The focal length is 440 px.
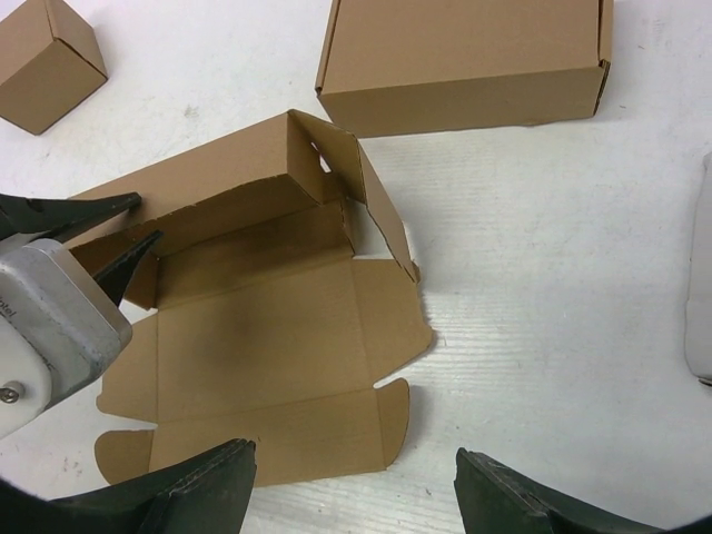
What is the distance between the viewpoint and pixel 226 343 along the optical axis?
32.4 cm

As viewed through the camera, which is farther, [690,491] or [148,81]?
[148,81]

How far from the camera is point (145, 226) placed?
25.9 cm

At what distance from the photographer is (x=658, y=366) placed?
22.7 cm

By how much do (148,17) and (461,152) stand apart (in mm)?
392

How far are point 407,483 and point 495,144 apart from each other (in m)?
0.221

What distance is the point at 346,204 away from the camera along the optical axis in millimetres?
317

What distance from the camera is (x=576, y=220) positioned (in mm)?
261

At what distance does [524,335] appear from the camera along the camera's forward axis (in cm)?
25.4

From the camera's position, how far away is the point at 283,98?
1.211ft

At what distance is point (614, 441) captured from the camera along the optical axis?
225 millimetres

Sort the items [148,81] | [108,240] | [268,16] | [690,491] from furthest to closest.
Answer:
[148,81]
[268,16]
[108,240]
[690,491]

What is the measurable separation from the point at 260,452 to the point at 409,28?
0.963 ft

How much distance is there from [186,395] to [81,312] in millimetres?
178

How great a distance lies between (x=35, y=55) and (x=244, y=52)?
21.2 cm

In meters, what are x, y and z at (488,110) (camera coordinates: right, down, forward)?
(0.087, -0.100, 0.282)

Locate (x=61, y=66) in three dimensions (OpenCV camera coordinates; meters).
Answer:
(-0.299, -0.204, 0.443)

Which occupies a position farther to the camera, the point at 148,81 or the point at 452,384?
the point at 148,81

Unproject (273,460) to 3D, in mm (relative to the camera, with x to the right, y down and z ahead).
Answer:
(-53, 127, 284)

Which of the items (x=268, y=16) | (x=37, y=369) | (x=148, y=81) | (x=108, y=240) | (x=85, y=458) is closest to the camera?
(x=37, y=369)

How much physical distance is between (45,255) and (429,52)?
234 mm

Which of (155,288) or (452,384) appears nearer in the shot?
(452,384)

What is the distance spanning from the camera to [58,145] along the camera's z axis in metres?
0.467
